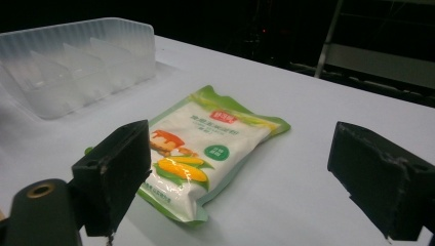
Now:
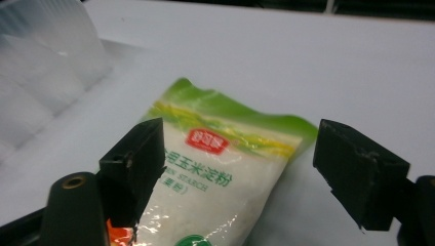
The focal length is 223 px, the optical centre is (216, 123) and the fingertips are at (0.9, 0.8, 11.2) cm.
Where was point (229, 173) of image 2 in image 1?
[237, 131]
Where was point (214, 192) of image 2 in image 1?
[228, 136]
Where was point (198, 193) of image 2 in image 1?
[218, 135]
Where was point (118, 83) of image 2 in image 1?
[159, 84]
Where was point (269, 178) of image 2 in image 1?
[259, 135]
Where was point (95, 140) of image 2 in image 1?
[143, 110]
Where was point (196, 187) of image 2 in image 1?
[217, 132]
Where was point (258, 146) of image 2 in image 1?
[254, 122]
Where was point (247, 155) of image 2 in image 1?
[247, 125]
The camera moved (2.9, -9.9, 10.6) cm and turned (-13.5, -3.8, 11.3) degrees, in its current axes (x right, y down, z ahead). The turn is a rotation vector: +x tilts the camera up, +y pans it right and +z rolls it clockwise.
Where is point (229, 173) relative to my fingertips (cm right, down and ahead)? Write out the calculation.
Same point in image 1: (237, 131)
Lens distortion: small
Corrected for the turn = (237, 131) rotated by (13.5, 3.8, -11.3) degrees = (249, 72)
Shift in y = 72 - 173 = -101 px
Pixels from centre = 72 - 123 = -51 px
Depth = (focal length × move down - pixels from centre × move ahead) / shift = (223 × (-9.9) - (-51) × 10.6) / (-101) = (-2207.7 - (-540.6)) / (-101) = -1667.1 / (-101) = 16.5 cm
Right of the camera = (x - centre x) × depth / focal length = (229 - 216) × 16.5 / 223 = 1.0 cm
Down from the camera = (y - centre y) × depth / focal length = (173 - 123) × 16.5 / 223 = 3.7 cm
Offset = (right, down, depth) - fingertips = (1.0, 3.7, 16.5) - (0.9, 0.8, 11.2) = (0.1, 2.9, 5.3) cm
Between the fingers? no
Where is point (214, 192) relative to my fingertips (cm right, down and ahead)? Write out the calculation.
Same point in image 1: (228, 136)
Lens distortion: small
Corrected for the turn = (228, 136) rotated by (13.5, 3.8, -11.3) degrees = (240, 79)
Shift in y = 79 - 192 = -113 px
Pixels from centre = 79 - 123 = -44 px
Depth = (focal length × move down - pixels from centre × move ahead) / shift = (223 × (-9.9) - (-44) × 10.6) / (-113) = (-2207.7 - (-466.4)) / (-113) = -1741.3 / (-113) = 15.4 cm
Right of the camera = (x - centre x) × depth / focal length = (214 - 216) × 15.4 / 223 = -0.1 cm
Down from the camera = (y - centre y) × depth / focal length = (192 - 123) × 15.4 / 223 = 4.8 cm
Offset = (right, down, depth) - fingertips = (-0.1, 4.8, 15.4) - (0.9, 0.8, 11.2) = (-1.0, 4.0, 4.2) cm
Between the fingers? no
